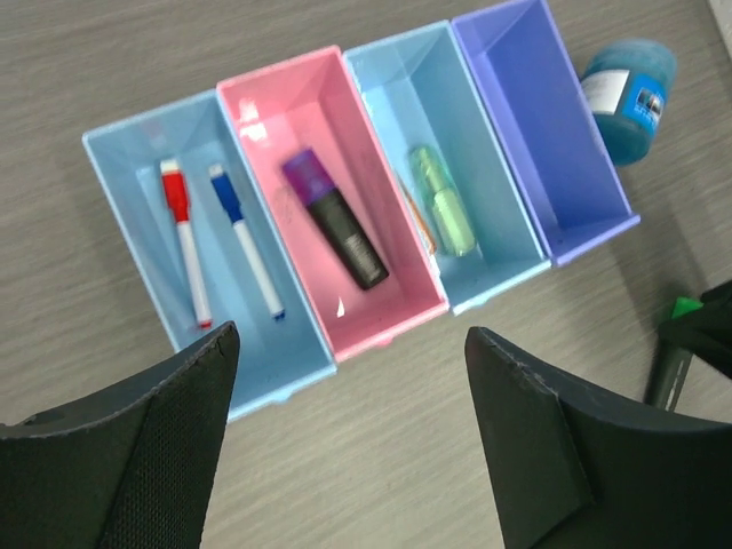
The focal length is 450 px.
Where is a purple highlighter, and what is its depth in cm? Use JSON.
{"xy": [337, 220], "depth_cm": 31.0}
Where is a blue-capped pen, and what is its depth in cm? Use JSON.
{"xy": [245, 243], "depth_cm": 30.0}
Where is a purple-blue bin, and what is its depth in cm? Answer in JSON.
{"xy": [549, 126], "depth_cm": 33.5}
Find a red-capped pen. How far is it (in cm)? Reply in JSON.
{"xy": [183, 243], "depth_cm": 29.4}
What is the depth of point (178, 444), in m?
0.098
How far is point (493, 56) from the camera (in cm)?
35.4
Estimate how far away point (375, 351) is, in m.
0.332
